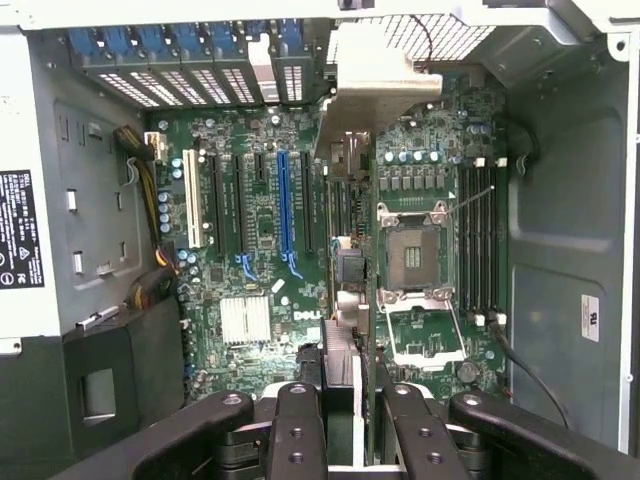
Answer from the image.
What's farther from the viewpoint: the surface at (260, 23) or the surface at (576, 356)? Return JSON.

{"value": "surface at (576, 356)"}

what is distance of the surface at (327, 303) to the camera
(Unit: mm) Return JSON.

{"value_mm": 368}

Which has the larger depth value, the surface at (28, 173) or the surface at (154, 111)? Return JSON.

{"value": "surface at (154, 111)"}

Does the camera see the surface at (191, 443) from a shorter distance than the surface at (17, 193)? Return JSON.

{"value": true}

